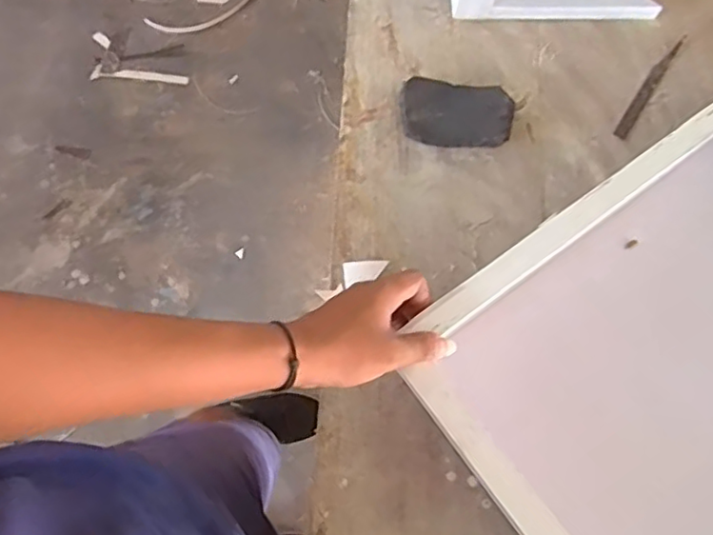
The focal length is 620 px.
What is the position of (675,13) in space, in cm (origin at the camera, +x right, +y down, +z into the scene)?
(33.7, -26.8, 65.7)

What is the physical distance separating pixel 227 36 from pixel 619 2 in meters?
1.187

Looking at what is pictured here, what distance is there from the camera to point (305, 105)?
156.4cm

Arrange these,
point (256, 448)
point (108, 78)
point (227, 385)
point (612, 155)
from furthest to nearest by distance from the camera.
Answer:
point (108, 78) → point (256, 448) → point (612, 155) → point (227, 385)

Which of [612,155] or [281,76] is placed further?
[281,76]

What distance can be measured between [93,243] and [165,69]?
484 mm

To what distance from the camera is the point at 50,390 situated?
0.345m

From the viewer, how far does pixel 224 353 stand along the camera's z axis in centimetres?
38.7

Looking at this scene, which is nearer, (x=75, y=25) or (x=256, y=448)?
(x=256, y=448)

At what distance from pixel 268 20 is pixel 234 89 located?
0.807 feet

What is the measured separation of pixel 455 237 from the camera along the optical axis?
582 millimetres

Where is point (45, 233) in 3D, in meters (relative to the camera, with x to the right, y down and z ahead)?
(-0.704, -0.076, 1.408)

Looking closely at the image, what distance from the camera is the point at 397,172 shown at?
1.963 feet

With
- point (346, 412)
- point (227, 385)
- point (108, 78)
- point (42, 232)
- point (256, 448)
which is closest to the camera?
point (227, 385)

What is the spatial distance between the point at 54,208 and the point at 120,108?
0.958 feet

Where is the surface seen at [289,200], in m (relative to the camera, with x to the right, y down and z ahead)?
(-0.156, -0.157, 1.458)

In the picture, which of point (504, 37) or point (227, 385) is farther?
point (504, 37)

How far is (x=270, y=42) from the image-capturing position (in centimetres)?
163.6

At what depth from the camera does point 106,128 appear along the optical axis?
58.98 inches

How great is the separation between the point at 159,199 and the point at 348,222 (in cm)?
98.7

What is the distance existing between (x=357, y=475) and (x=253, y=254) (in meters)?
0.953

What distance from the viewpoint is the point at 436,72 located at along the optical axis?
636 mm

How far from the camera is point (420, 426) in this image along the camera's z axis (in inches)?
20.64
